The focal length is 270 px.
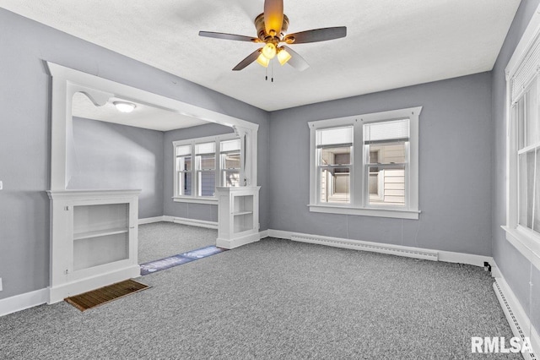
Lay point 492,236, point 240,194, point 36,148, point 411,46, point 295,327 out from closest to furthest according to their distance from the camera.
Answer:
point 295,327, point 36,148, point 411,46, point 492,236, point 240,194

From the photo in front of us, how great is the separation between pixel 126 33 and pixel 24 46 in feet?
3.01

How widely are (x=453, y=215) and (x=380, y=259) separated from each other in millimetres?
1244

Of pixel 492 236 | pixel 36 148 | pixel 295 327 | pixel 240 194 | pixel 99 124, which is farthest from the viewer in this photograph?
pixel 99 124

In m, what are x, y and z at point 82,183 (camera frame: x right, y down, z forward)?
(-4.56, 0.09, 6.66)

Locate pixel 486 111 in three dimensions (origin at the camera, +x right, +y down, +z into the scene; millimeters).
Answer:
(3046, -956, 3859)

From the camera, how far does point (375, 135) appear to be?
4.80 meters

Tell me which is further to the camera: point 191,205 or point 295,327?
point 191,205

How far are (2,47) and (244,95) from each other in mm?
3175

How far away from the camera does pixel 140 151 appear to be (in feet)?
25.5

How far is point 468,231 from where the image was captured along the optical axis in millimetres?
3988

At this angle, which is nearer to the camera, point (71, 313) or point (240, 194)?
point (71, 313)

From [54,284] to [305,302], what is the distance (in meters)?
2.51

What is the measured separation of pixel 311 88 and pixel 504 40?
2459 millimetres

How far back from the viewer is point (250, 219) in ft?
18.3

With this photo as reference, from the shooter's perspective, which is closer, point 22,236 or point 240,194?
point 22,236

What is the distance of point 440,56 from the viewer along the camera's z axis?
3443mm

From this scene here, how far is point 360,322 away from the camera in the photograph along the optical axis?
2322 millimetres

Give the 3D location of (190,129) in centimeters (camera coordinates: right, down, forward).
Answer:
(-225, -142, 775)

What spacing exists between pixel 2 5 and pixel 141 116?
4029mm

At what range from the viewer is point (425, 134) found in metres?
4.32

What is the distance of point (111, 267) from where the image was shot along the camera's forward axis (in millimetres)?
3234

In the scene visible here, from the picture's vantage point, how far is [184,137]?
7.89 m
